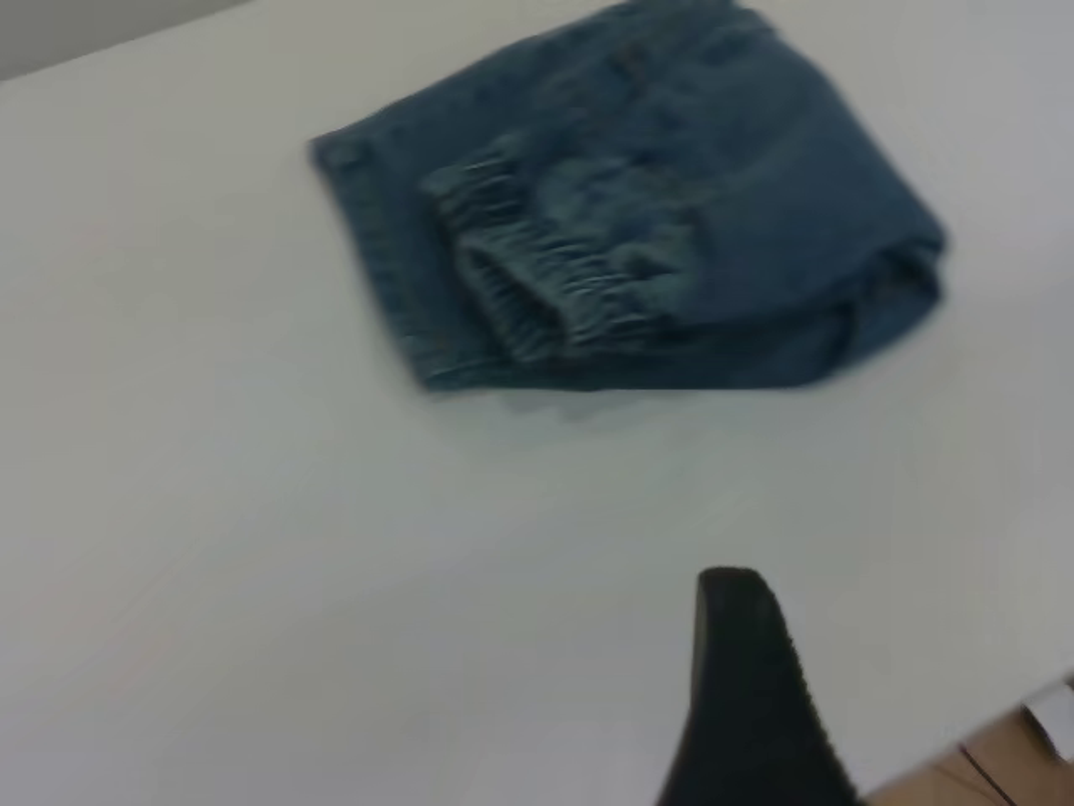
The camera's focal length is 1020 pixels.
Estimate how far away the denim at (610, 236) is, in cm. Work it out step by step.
Real size ≈ 25.9 cm
Opposite edges: (395, 334), (858, 125)
Size in the image = √((858 - 395)² + (334 - 125)²) = 508 px
Depth = focal length × real size / size in the image = 1020 × 25.9 / 508 = 52.0 cm
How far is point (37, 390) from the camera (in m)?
0.507
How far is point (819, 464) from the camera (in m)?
0.489
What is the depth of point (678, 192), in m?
0.518
